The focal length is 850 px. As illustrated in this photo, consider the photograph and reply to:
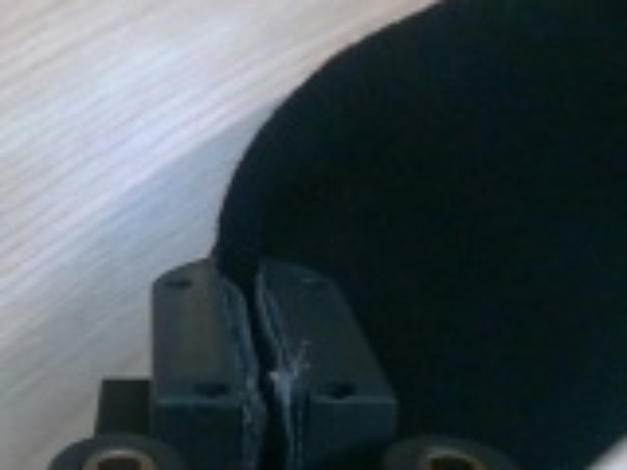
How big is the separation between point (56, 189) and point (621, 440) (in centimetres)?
10.3

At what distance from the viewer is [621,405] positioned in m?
0.148

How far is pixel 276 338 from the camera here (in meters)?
0.091

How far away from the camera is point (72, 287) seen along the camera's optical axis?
0.441 feet

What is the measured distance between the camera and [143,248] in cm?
14.2

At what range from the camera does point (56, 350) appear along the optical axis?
0.422ft

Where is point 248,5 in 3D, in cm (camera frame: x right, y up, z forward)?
(-1.4, 4.5, 17.3)

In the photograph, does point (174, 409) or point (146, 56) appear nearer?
point (174, 409)

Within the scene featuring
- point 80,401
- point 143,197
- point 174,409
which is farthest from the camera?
point 143,197

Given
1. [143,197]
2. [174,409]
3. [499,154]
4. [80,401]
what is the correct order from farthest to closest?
1. [499,154]
2. [143,197]
3. [80,401]
4. [174,409]

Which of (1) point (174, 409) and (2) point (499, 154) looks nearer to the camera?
(1) point (174, 409)

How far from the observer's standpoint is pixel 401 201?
15.7 centimetres

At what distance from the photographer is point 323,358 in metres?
0.086

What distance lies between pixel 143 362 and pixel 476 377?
53 millimetres

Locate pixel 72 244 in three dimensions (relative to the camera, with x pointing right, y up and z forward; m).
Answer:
(-0.040, -0.002, 0.138)

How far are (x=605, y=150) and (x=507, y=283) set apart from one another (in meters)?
0.041

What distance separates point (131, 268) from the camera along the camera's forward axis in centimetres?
13.9

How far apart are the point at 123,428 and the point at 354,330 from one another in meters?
0.027

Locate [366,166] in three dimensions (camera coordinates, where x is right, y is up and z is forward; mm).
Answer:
(9, 12, 159)

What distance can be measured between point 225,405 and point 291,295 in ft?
0.075

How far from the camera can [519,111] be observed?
6.95 inches
